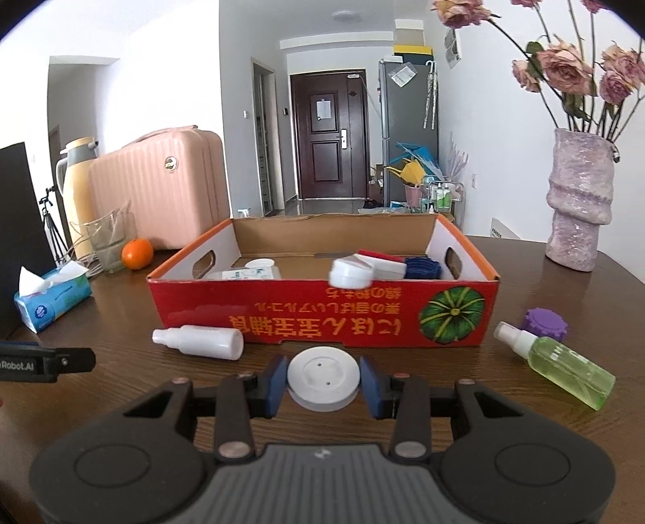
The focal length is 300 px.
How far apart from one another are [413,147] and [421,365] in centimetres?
263.6

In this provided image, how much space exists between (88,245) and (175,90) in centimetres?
265.9

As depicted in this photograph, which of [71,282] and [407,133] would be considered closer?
[71,282]

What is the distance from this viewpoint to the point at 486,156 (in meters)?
1.354

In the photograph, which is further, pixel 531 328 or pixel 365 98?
pixel 365 98

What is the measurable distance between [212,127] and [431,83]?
7.029 feet

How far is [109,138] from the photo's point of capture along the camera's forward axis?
252.3cm

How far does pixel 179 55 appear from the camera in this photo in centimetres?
201.6

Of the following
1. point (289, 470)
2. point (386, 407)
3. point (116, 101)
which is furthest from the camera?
point (116, 101)

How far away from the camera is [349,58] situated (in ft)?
11.657

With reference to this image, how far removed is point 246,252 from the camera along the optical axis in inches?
19.03

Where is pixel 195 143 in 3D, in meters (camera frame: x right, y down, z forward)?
(-0.229, -0.264, 0.455)

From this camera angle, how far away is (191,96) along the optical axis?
7.325 feet

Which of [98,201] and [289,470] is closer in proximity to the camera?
[289,470]

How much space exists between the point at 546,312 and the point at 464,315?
0.414 feet

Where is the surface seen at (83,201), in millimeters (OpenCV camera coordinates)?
(-580, -217, 525)

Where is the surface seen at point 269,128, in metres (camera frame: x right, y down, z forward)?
(-0.743, -2.241, 3.660)

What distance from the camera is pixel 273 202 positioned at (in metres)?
4.042

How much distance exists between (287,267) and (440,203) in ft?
5.292

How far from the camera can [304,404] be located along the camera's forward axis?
4.78 inches

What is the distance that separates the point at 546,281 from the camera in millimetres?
365

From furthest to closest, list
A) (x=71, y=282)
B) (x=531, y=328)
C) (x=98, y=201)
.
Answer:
(x=98, y=201)
(x=71, y=282)
(x=531, y=328)

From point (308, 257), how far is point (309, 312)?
228mm
